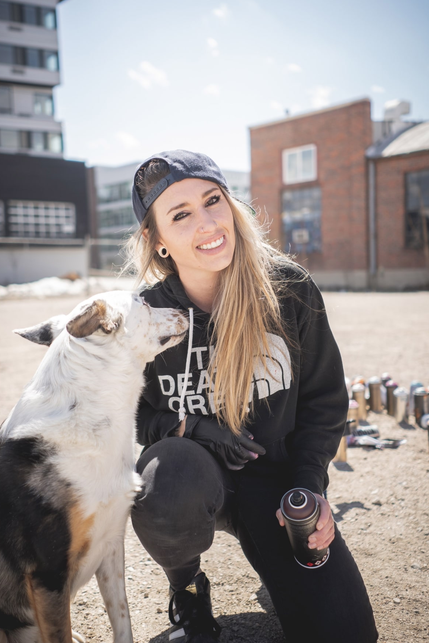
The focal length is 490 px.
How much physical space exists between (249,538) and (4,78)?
133ft

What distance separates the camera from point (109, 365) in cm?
207

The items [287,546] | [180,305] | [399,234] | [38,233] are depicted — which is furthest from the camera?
[38,233]

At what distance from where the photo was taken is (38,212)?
34890 millimetres

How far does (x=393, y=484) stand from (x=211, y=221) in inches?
94.4

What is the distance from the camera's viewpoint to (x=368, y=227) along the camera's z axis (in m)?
24.6

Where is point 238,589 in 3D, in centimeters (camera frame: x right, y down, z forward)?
(12, 138, 258)

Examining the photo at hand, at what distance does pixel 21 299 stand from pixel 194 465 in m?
21.1

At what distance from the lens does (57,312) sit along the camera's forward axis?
15018 mm

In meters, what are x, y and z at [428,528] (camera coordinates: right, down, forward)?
(1.26, 1.22, 2.99)

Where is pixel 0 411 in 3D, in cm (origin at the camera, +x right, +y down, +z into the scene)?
(-247, 103, 561)

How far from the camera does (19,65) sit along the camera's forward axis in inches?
1390

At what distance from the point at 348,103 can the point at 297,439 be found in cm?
2580

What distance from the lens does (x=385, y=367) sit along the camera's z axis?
6696mm

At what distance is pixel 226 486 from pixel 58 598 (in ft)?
2.89

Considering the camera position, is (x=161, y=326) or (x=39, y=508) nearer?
(x=39, y=508)

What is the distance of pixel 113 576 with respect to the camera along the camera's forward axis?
2019mm

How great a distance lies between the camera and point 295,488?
80.5 inches

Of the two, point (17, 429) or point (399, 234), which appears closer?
point (17, 429)

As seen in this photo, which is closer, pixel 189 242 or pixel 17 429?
pixel 17 429

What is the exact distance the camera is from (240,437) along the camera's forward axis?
7.51 feet

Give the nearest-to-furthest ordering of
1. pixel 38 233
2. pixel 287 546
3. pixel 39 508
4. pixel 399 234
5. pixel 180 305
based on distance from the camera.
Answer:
pixel 39 508 < pixel 287 546 < pixel 180 305 < pixel 399 234 < pixel 38 233

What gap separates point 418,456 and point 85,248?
97.7 ft
